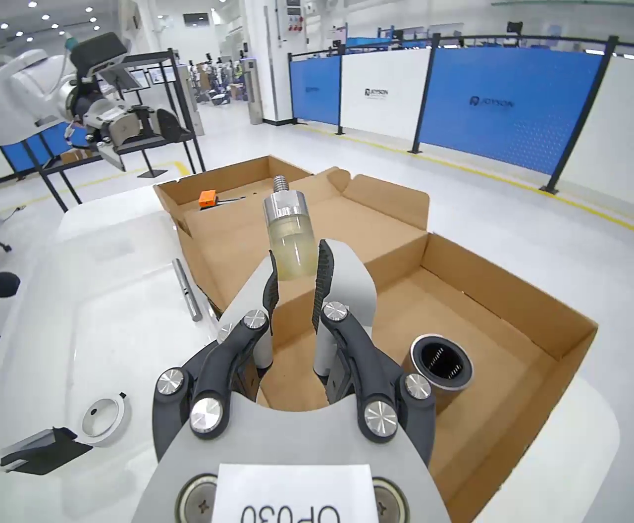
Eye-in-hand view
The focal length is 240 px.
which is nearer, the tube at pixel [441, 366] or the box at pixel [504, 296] the tube
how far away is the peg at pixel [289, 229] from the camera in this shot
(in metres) about 0.12 m
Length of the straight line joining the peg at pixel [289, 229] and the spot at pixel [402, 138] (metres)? about 3.37 m
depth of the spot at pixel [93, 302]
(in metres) about 0.38 m
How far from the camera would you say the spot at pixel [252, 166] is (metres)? about 0.67 m
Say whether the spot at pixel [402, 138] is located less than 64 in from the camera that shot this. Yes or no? no
